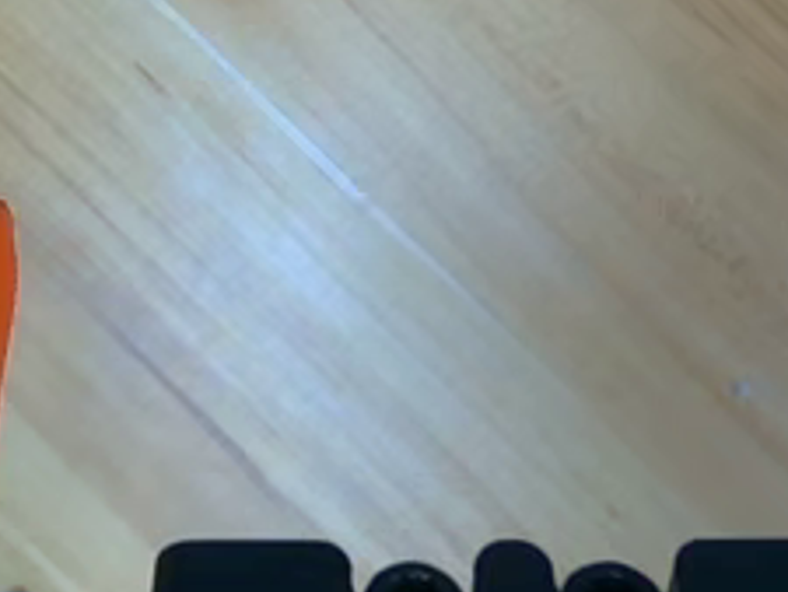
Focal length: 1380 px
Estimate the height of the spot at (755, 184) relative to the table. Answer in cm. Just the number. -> 0
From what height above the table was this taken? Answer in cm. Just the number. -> 30
